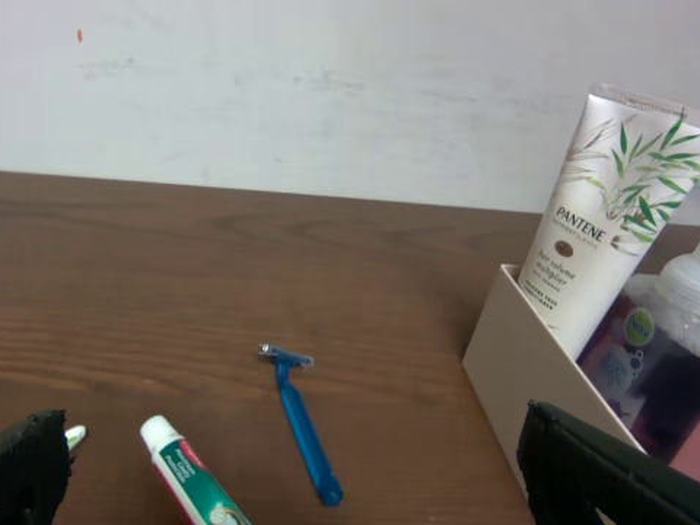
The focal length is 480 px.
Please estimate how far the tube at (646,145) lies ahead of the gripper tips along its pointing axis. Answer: 165 millimetres.
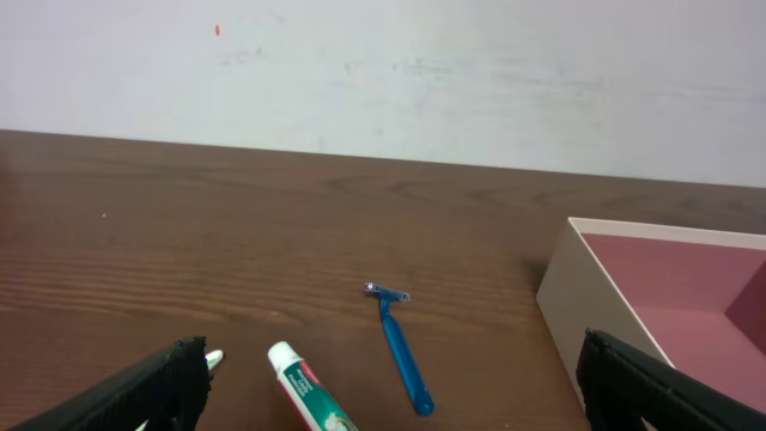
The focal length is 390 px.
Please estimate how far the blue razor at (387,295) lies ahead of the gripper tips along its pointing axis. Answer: 213 millimetres.
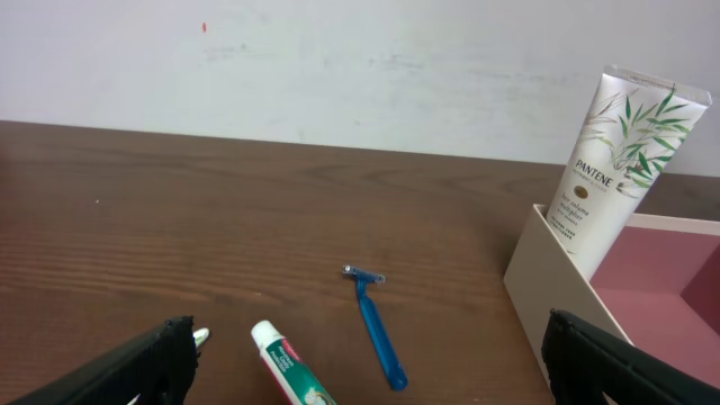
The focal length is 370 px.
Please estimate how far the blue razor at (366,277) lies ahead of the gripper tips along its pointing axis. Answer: 213 millimetres.
